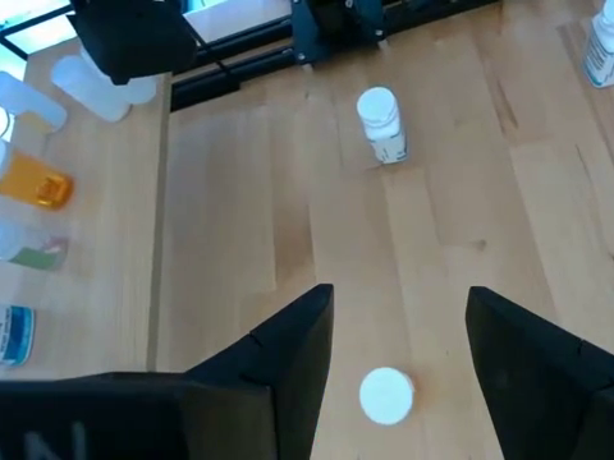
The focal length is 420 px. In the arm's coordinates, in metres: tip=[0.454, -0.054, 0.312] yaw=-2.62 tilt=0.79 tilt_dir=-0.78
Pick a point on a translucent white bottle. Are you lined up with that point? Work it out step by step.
Translucent white bottle: at (21, 244)
Where the gripper would land if lowered vertically: (463, 381)
Error right in the picture ≈ -0.343 m
Error up in the picture ≈ 0.101 m
Picture right, in the arm's axes = (cos(yaw), sin(yaw)) = (cos(-2.62), sin(-2.62)) = (-0.867, -0.498)
Picture up, in the arm's axes = (-sin(yaw), cos(yaw)) = (0.498, -0.867)
Move = error right × picture right + error up × picture up = -0.343 × (-0.867, -0.498) + 0.101 × (0.498, -0.867) = (0.348, 0.083) m
Goal = tip + move = (0.454, -0.054) + (0.348, 0.083) = (0.802, 0.029) m
Length of the move = √(0.348² + 0.083²) = 0.358 m
Lined up (within 0.02 m)? 0.358 ≥ 0.02, so no
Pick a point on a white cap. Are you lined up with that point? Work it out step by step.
White cap: at (388, 390)
Where the gripper would land if lowered vertically: (463, 381)
Error right in the picture ≈ -0.059 m
Error up in the picture ≈ -0.010 m
Picture right, in the arm's axes = (cos(yaw), sin(yaw)) = (cos(-2.62), sin(-2.62)) = (-0.867, -0.498)
Picture up, in the arm's axes = (-sin(yaw), cos(yaw)) = (0.498, -0.867)
Move = error right × picture right + error up × picture up = -0.059 × (-0.867, -0.498) + (-0.010) × (0.498, -0.867) = (0.046, 0.038) m
Goal = tip + move = (0.454, -0.054) + (0.046, 0.038) = (0.500, -0.016) m
Length of the move = √(0.046² + 0.038²) = 0.060 m
Lined up (within 0.02 m)? 0.060 ≥ 0.02, so no
